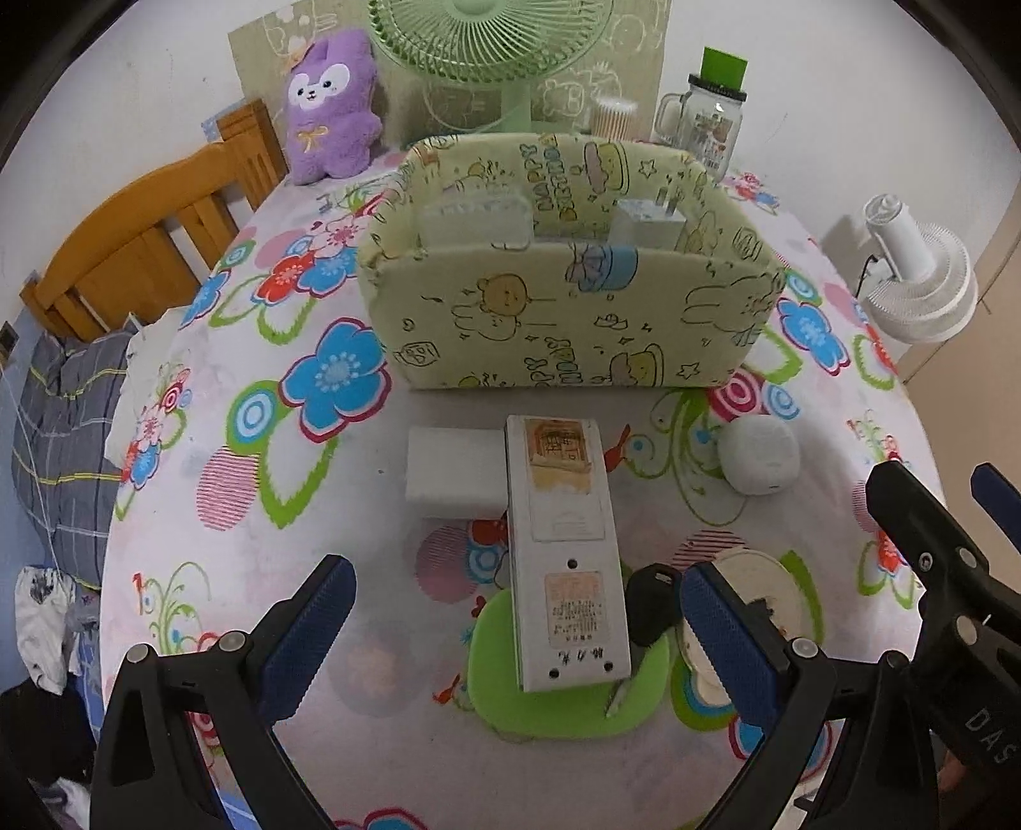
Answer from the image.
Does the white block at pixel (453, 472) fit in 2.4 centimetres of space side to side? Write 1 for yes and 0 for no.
0
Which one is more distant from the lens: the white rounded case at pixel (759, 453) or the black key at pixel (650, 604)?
The white rounded case
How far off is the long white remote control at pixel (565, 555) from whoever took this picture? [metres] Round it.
Approximately 0.15 metres
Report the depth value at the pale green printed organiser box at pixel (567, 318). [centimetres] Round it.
Approximately 16 centimetres
